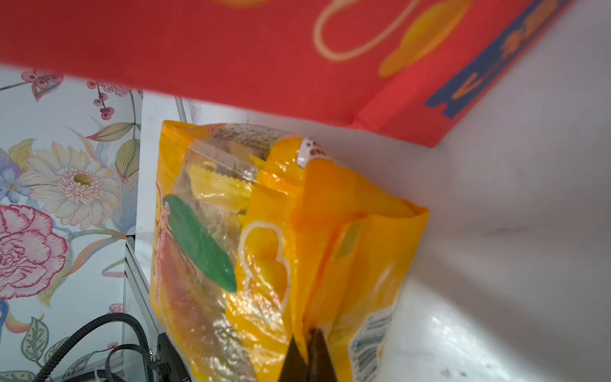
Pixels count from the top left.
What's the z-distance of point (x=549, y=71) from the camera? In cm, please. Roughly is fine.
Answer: 9
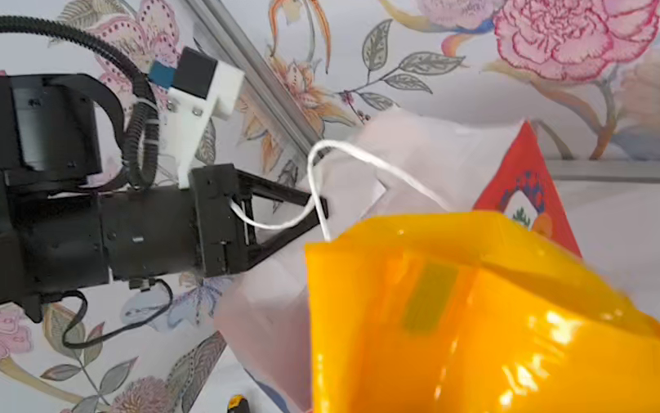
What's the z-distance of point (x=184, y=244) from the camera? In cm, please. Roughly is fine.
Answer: 36
